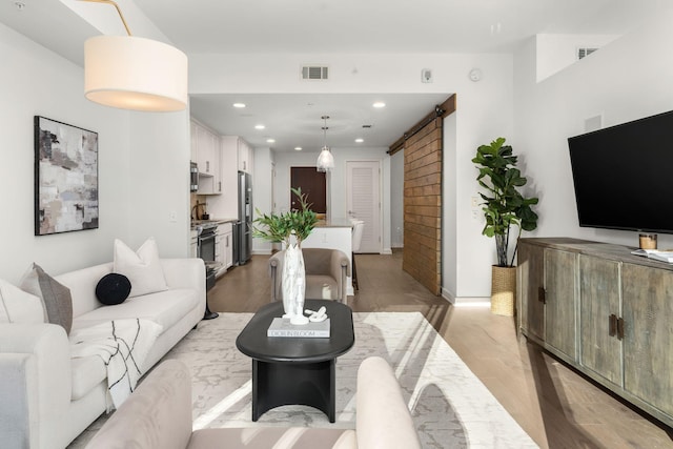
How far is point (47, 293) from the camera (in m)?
2.125
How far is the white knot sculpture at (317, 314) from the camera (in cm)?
236.7
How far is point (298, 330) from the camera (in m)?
2.148
